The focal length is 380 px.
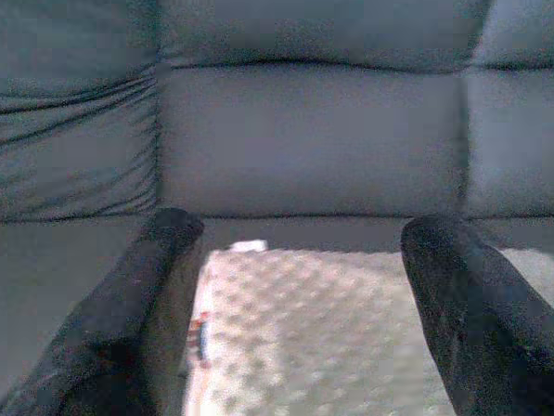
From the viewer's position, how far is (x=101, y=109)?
1.774ft

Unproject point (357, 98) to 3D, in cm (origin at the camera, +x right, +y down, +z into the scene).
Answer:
(12.7, -17.2, 59.3)

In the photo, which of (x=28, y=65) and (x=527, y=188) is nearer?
(x=28, y=65)

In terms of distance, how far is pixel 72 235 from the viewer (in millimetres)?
504

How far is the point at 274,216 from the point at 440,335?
20.32 inches

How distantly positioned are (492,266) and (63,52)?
575mm

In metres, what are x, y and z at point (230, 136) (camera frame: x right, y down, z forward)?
(-0.070, -0.109, 0.574)

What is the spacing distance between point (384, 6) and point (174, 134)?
37.0 centimetres

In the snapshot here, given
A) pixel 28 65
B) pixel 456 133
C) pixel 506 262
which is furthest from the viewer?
pixel 456 133

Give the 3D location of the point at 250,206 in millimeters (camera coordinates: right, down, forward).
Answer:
(-41, -2, 583)

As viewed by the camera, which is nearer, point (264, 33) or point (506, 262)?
point (506, 262)

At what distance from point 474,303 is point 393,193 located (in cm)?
57.1

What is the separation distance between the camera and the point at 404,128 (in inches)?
23.86

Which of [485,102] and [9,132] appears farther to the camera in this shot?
[485,102]

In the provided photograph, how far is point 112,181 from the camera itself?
1.803 ft

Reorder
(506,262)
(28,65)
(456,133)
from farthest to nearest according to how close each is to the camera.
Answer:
(456,133), (28,65), (506,262)

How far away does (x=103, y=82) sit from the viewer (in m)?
0.531

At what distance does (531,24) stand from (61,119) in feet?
2.393

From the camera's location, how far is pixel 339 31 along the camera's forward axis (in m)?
0.570

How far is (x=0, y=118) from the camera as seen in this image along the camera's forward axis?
49.1 cm

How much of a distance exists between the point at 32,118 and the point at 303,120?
14.91 inches

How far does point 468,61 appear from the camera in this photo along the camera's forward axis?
625 mm

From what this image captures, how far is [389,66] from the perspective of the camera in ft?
1.994
